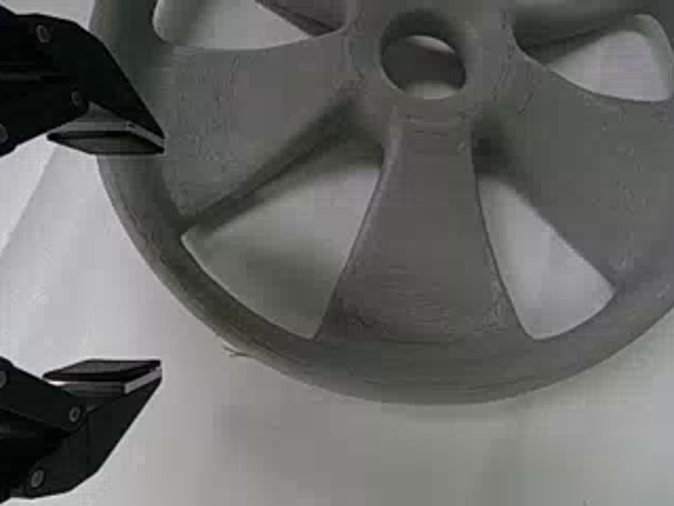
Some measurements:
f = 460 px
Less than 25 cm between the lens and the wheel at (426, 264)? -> Yes
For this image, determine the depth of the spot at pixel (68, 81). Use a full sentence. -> The spot at pixel (68, 81) sits 11.2 cm from the camera.
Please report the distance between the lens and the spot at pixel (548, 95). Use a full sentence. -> Seen from the camera, the spot at pixel (548, 95) lies at a depth of 20.2 cm.
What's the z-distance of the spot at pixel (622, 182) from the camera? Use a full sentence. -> The camera's distance to the spot at pixel (622, 182) comes out to 20.5 cm.
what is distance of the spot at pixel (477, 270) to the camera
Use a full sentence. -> In camera coordinates, the spot at pixel (477, 270) has a depth of 19.9 cm.
